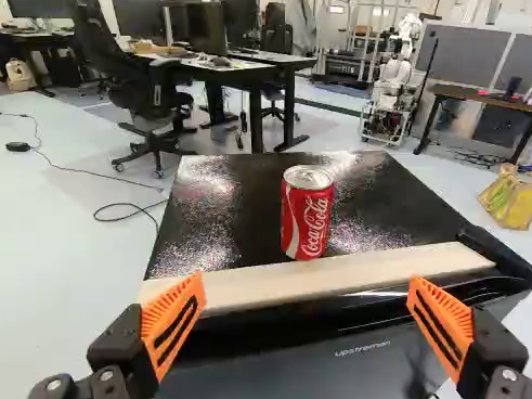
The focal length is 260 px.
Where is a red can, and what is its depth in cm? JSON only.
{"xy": [307, 215], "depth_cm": 28.0}
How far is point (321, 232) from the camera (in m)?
0.30
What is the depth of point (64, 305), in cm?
109.9
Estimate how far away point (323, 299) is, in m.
0.29
